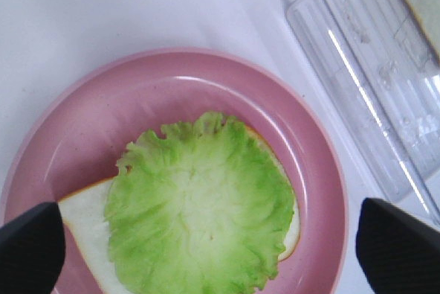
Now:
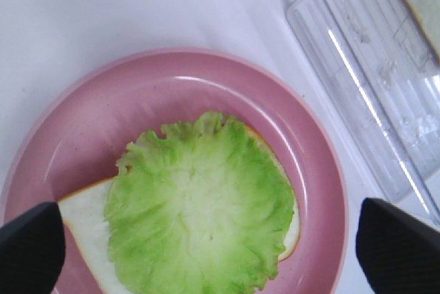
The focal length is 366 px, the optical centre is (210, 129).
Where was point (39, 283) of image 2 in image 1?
on the gripper
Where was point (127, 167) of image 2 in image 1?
moved
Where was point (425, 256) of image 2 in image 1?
on the gripper
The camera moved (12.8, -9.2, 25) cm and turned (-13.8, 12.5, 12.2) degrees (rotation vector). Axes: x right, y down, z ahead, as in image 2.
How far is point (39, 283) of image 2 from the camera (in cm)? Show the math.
In image 1: it moves with the camera, so can't triangulate
Estimated depth ≈ 10.4 cm
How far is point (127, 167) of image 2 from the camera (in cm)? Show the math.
In image 1: it moved, so can't triangulate
Estimated depth ≈ 19.0 cm
